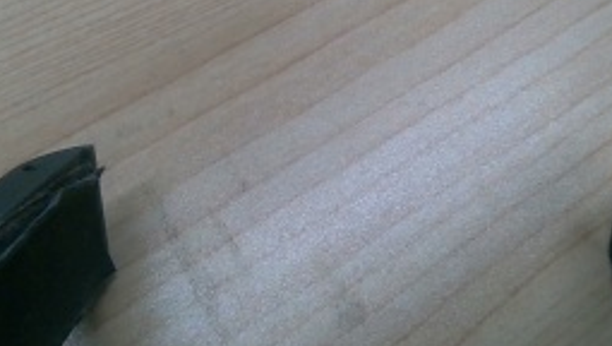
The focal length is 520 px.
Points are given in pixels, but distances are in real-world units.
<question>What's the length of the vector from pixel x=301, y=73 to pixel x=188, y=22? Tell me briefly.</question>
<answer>Roughly 30 mm.</answer>
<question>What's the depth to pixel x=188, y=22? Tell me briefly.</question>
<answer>118 mm.</answer>
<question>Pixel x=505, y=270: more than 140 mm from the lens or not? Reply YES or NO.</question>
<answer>NO</answer>
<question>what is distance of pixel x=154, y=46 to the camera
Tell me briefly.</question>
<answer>115 mm.</answer>
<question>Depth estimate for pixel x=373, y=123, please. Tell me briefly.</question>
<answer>Pixel x=373, y=123 sits about 108 mm away.</answer>
